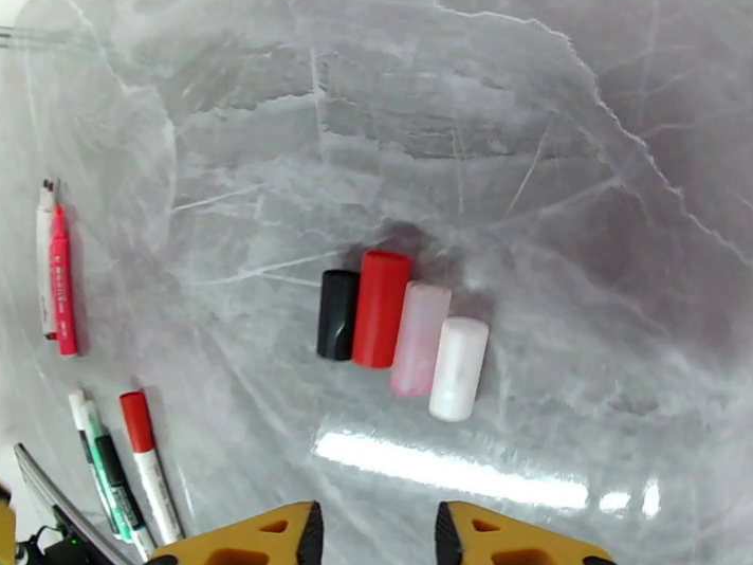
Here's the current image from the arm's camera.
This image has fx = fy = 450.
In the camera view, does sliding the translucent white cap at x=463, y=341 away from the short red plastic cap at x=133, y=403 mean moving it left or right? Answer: Right.
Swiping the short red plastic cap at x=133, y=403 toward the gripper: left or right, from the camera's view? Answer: Right.
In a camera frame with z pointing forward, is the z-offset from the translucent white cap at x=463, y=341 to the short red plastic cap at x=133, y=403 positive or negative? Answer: Positive.
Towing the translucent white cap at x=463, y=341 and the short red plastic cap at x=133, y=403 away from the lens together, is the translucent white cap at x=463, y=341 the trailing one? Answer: Yes.
